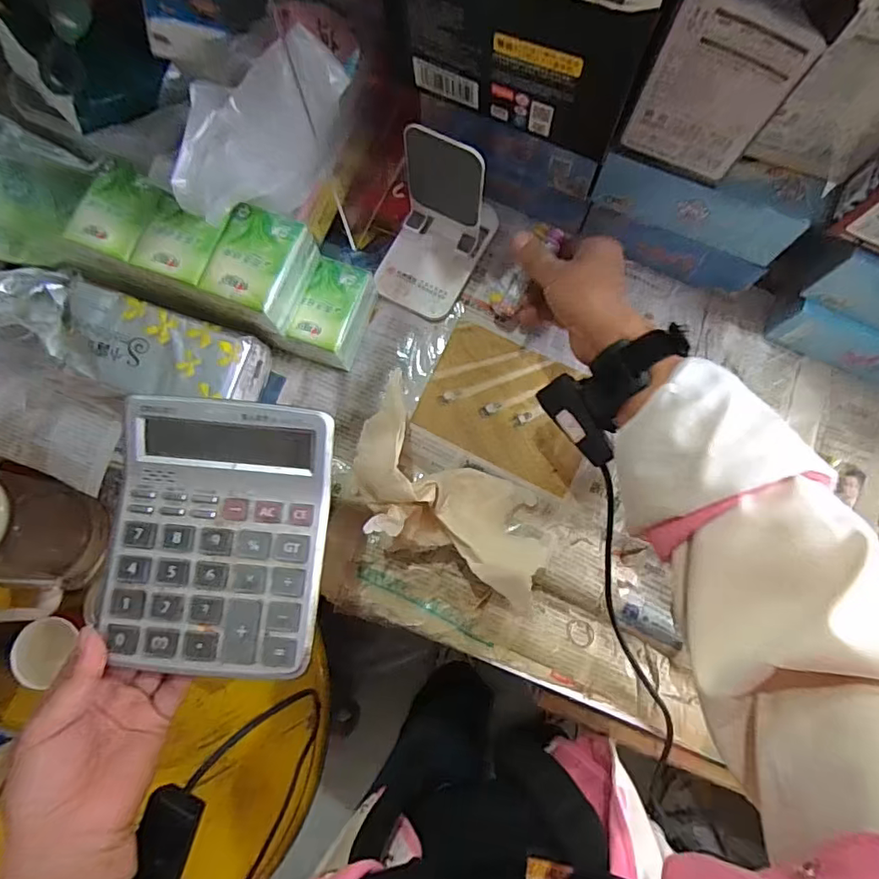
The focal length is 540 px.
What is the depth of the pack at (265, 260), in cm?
39.6
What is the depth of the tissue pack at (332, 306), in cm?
44.8
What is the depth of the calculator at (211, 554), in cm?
33.7
